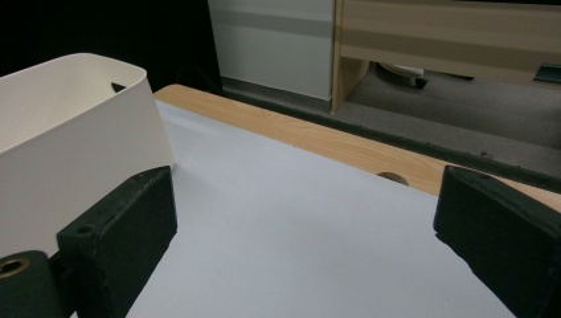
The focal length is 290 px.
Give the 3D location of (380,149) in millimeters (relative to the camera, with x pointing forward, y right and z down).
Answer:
(461, 161, -15)

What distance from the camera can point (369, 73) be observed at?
6.541ft

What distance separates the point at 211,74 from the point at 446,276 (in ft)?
4.966

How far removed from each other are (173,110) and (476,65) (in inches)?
47.41

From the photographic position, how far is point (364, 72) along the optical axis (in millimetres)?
1933

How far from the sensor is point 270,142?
46.1 centimetres

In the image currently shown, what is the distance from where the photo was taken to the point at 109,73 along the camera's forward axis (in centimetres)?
39.9

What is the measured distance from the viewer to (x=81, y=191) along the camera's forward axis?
30.4 cm

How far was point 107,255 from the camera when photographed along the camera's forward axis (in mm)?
61

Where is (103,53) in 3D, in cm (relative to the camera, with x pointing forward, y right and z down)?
(111.6, -68.8, -41.0)

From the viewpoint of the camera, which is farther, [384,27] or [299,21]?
[299,21]

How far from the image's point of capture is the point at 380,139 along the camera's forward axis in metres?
1.447

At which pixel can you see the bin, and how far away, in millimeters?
(68, 133), 271 millimeters

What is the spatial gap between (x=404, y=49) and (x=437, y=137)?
1.552 ft

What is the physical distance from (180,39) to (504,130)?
165.9cm

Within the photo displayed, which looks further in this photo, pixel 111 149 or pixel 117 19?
pixel 117 19

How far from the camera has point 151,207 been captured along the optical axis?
0.255 ft

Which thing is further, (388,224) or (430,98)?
(430,98)
